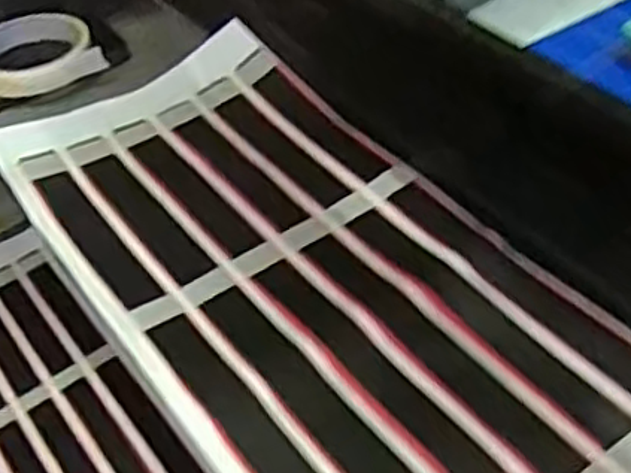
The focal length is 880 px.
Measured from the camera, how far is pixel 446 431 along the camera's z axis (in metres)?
0.485

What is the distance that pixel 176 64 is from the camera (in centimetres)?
67.8

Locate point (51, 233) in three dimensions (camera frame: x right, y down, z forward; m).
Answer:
(-0.166, -0.002, 0.559)

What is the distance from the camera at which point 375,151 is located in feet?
1.940

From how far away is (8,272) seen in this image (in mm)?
969

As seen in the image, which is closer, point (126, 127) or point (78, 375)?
point (126, 127)

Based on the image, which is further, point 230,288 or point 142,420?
point 142,420

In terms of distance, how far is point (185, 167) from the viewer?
0.620m

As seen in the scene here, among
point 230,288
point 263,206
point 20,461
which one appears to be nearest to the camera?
point 230,288

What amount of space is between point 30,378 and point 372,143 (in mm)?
460

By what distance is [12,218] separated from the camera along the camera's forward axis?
1017 millimetres

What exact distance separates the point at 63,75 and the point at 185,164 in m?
0.146

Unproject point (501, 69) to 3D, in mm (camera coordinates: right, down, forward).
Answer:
(113, -101, 521)

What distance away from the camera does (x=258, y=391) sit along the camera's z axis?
1.543 feet

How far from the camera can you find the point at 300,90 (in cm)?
65.0

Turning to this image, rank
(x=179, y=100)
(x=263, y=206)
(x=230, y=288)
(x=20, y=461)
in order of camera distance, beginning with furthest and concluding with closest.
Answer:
(x=20, y=461)
(x=179, y=100)
(x=263, y=206)
(x=230, y=288)

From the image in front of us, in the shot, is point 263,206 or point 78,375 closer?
point 263,206

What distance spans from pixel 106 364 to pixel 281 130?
35.7 cm

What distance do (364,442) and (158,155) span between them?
272mm

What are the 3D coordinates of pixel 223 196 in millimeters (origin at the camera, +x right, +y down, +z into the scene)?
(-62, -28, 596)

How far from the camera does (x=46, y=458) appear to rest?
825 mm

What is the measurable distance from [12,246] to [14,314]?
0.309ft

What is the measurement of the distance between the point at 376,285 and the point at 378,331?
3.9cm
